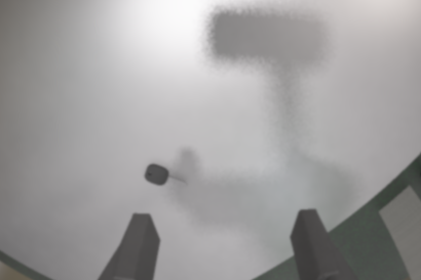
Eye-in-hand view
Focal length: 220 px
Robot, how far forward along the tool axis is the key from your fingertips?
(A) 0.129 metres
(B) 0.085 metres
B
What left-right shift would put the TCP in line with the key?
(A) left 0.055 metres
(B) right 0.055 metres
A
